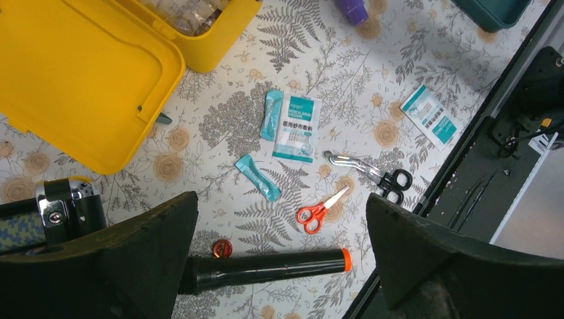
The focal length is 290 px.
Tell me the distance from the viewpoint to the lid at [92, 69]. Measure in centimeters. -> Roughly 30.7 cm.
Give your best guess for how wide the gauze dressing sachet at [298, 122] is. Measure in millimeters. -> Roughly 59 mm.
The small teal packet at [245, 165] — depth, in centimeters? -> Roughly 40.5 cm.
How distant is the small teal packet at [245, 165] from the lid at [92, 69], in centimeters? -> Roughly 21.1 cm.
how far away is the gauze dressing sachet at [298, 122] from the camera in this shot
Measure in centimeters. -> Roughly 41.9 cm.
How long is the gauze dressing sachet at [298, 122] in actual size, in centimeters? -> Roughly 9.5 cm.
